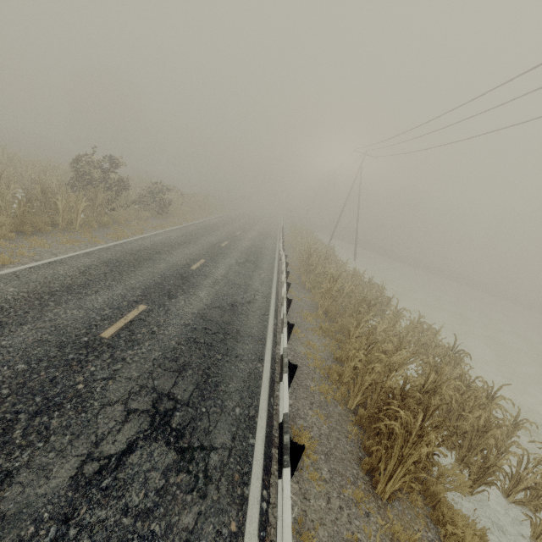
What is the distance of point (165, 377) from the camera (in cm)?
526

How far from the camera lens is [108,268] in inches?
355

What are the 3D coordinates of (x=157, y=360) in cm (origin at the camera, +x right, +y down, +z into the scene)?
(-234, 185, 562)

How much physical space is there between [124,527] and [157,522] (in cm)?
34

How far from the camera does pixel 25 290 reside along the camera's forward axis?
6.51 meters

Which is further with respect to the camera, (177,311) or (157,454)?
(177,311)

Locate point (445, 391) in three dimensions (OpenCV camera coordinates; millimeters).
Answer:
(3834, 2646, 5941)

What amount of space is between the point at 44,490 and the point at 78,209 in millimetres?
12278

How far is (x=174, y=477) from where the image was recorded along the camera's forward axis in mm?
3664

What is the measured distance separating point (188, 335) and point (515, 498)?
8423 mm

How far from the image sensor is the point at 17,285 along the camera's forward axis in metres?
6.62

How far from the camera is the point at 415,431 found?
443 centimetres

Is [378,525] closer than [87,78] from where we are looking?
Yes

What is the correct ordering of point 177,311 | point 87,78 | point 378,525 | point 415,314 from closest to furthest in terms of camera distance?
point 378,525, point 177,311, point 415,314, point 87,78

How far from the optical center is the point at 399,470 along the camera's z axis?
445 centimetres

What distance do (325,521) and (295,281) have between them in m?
12.0

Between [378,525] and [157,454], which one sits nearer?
[157,454]

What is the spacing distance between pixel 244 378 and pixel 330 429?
210cm

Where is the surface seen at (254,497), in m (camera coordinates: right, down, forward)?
(-0.23, 3.18, 3.81)

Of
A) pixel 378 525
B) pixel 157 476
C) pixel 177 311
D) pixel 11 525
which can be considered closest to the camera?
pixel 11 525

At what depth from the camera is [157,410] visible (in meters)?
4.53
